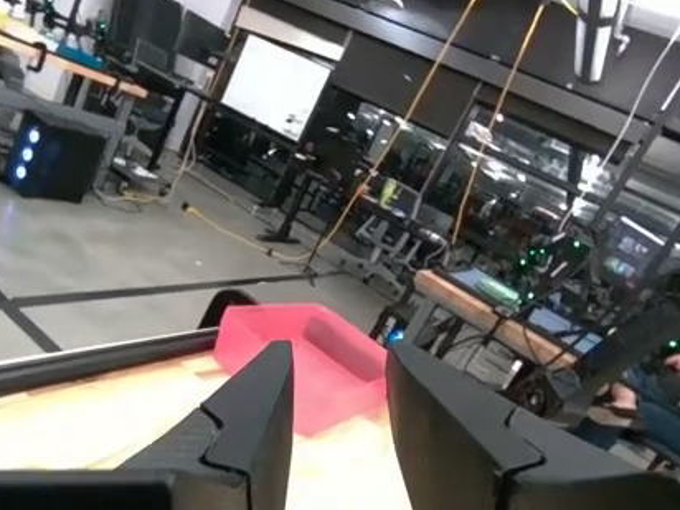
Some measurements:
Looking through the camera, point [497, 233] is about 428 centimeters away.
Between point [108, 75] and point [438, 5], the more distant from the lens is point [438, 5].
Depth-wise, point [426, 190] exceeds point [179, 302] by 170 centimeters.
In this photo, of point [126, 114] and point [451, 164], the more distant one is point [451, 164].
